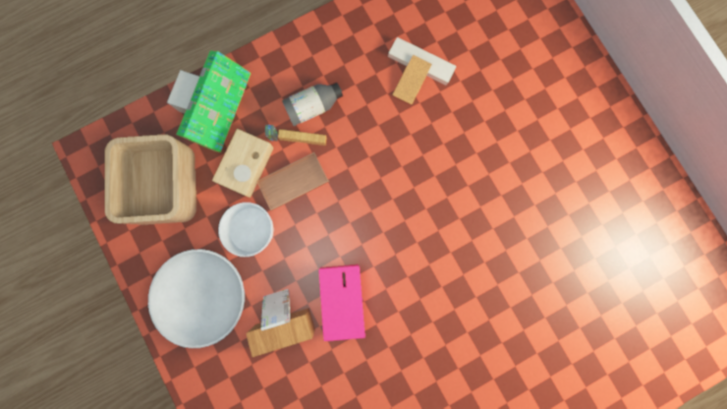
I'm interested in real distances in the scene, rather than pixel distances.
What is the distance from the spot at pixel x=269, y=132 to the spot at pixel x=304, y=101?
Roughly 8 cm.
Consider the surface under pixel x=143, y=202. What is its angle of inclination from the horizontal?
Roughly 0 deg.
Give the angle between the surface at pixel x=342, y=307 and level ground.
Roughly 0 deg.
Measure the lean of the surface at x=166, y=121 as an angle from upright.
Roughly 90 deg.
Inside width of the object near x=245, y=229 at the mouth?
Roughly 9 cm.
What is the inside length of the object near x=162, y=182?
Roughly 13 cm.
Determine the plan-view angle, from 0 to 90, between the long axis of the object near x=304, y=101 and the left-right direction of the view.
Roughly 26 deg.
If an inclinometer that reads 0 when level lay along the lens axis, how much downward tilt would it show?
Roughly 85 deg.
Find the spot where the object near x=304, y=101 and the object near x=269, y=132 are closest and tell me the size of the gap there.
Roughly 3 cm.
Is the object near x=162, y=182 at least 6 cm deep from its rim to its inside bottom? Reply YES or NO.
YES.
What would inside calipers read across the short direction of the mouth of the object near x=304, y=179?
Roughly 6 cm.
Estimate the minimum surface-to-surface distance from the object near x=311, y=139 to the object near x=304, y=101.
Roughly 1 cm.
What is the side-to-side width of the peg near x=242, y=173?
Roughly 3 cm.
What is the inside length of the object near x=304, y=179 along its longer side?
Roughly 11 cm.
